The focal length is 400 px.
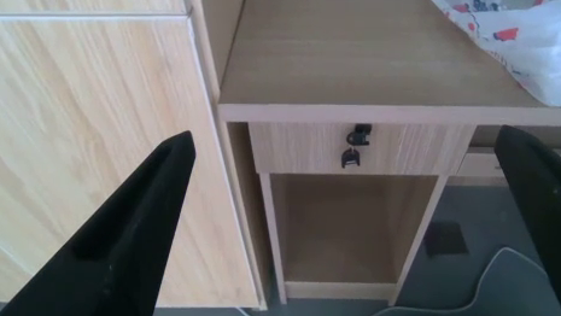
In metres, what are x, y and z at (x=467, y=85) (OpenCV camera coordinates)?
(0.232, -0.090, 0.474)

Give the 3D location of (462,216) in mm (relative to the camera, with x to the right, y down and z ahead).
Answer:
(533, 173, 1117)

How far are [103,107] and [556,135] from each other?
60.0cm

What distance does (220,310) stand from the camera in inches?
40.33

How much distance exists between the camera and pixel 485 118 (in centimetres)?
45.6

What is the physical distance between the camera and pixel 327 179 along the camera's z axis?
1100 mm

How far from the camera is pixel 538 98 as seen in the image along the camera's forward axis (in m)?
0.45

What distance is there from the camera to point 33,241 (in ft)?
2.48

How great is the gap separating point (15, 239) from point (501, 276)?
3.671ft

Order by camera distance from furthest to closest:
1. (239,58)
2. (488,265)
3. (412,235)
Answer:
1. (488,265)
2. (412,235)
3. (239,58)

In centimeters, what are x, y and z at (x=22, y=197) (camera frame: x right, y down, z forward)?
(-40.5, 6.2, 64.4)

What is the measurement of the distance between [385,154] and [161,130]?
0.30 meters

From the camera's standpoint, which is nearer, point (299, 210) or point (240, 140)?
point (240, 140)

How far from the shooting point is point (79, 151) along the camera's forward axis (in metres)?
0.55

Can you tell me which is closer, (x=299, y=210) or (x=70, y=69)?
(x=70, y=69)

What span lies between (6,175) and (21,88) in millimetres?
198

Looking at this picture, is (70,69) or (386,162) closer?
(70,69)

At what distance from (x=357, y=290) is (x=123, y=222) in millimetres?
936

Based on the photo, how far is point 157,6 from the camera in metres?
0.38

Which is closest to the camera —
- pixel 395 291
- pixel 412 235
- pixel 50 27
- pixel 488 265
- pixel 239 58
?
pixel 50 27

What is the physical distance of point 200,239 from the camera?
0.71 m

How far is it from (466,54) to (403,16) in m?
0.12

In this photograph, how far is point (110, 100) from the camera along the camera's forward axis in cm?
47.7
